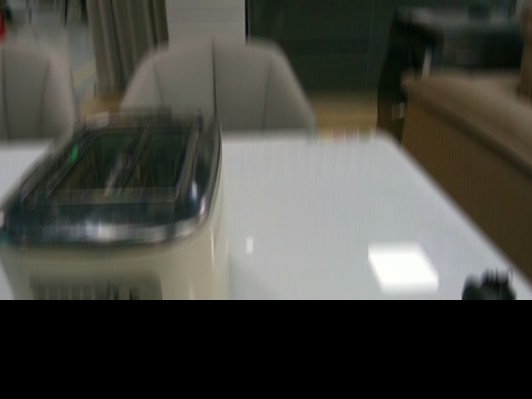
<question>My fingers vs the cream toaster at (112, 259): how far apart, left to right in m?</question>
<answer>The left/right gap between the gripper fingers and the cream toaster at (112, 259) measures 0.085 m left.</answer>
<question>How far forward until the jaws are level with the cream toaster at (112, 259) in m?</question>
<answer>Only counting the approach direction, the cream toaster at (112, 259) is forward of the fingertip plane by 0.125 m.</answer>
